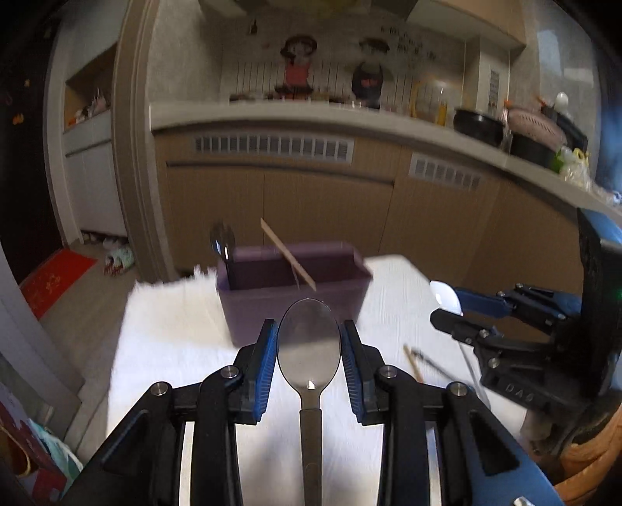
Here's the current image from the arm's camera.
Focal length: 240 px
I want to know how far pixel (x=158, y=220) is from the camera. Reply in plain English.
0.915 m or so.
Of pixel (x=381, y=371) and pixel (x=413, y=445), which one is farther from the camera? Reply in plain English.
Pixel (x=381, y=371).
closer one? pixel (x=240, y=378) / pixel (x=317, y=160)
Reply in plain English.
Pixel (x=240, y=378) sits closer.
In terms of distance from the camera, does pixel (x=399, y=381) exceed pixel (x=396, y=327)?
nope
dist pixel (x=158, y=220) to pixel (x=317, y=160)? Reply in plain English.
approx 0.749 m
